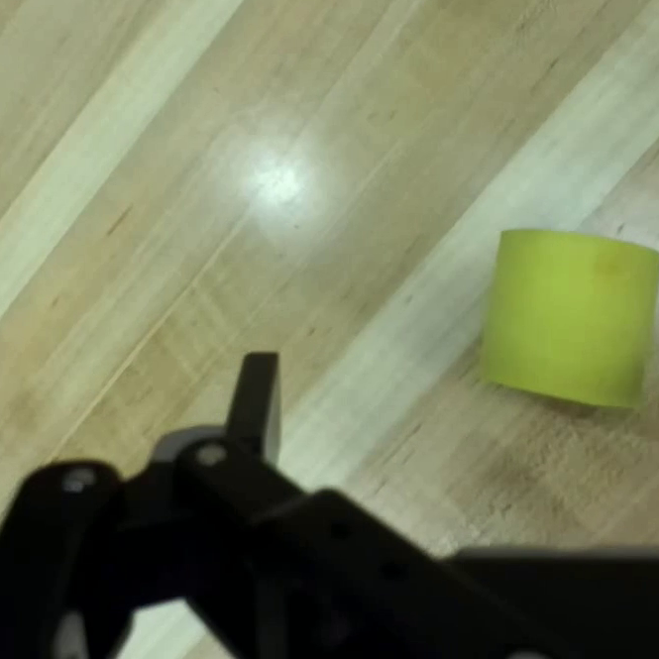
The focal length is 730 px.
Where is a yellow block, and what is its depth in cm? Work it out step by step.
Pixel: (569, 328)
Edge pixels: (489, 301), (652, 331)
Span in pixels = sqrt((652 - 489)^2 + (331 - 301)^2) = 166 px
Actual span: about 3.6 cm
Depth = focal length * actual span / span in pixels = 730 * 3.6 / 166 = 15.8 cm
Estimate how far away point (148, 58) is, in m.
0.255
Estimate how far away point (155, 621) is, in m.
0.230
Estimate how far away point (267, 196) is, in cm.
23.1
